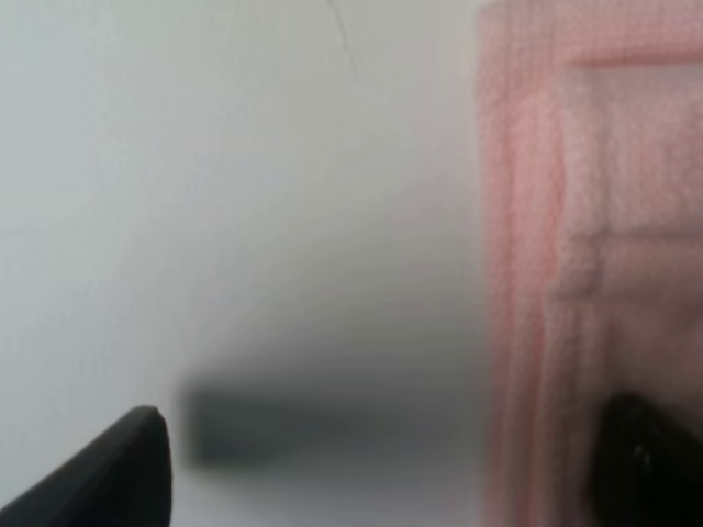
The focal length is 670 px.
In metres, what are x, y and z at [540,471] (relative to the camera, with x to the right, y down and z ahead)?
(0.033, 0.037, 0.117)

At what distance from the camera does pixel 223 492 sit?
0.129m

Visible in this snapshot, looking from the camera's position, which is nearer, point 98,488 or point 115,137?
point 98,488

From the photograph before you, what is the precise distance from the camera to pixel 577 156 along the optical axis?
0.333 feet

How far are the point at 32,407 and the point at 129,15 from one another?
7.4cm

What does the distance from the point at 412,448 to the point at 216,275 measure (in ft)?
0.155

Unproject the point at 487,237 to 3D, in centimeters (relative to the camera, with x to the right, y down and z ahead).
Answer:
(2.2, -0.4, 10.9)

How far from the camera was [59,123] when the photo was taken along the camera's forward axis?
0.110 m

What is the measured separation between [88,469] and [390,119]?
6.6cm

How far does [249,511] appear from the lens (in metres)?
0.130

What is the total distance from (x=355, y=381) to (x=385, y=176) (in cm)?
3.7

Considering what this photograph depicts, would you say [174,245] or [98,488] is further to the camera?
[174,245]

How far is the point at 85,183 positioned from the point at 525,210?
0.073 meters

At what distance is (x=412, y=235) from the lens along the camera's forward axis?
0.110 metres

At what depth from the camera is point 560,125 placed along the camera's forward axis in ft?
0.338

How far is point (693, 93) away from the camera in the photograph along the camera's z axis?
100 millimetres

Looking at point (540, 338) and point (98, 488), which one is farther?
point (540, 338)

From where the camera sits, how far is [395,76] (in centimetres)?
10.3

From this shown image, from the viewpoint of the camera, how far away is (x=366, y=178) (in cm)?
10.7

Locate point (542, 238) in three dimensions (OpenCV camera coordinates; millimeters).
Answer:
(31, -3, 107)

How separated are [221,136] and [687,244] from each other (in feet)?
0.247
